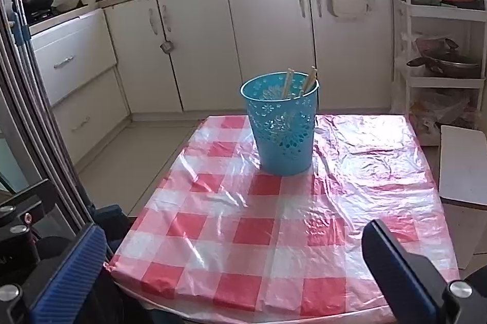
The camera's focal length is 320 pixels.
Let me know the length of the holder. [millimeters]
197 millimetres

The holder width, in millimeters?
113 millimetres

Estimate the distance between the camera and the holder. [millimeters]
510 millimetres

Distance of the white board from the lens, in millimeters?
691 millimetres

